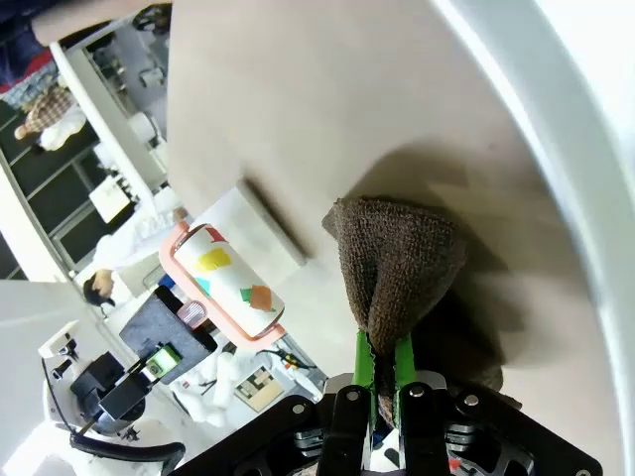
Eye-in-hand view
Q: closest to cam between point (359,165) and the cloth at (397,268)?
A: I'd say the cloth at (397,268).
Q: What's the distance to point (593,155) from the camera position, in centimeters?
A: Somewhere near 7.8 cm.
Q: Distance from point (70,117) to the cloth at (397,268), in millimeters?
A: Somewhere around 5400 mm.
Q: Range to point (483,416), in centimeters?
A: About 8.2 cm.
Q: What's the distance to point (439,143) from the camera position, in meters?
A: Maybe 0.140 m.
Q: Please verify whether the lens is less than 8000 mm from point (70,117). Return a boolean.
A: true
